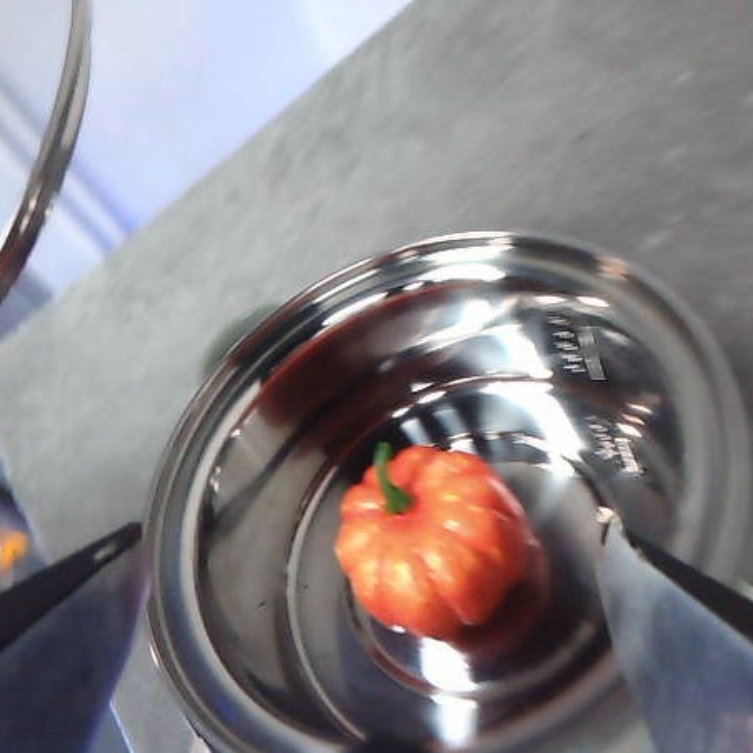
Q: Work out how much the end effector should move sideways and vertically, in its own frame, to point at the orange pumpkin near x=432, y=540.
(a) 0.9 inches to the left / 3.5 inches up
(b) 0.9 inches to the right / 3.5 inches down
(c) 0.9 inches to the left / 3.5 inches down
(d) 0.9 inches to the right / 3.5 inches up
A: b
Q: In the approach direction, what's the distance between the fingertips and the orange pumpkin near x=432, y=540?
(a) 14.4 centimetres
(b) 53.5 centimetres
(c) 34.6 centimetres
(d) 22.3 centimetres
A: a
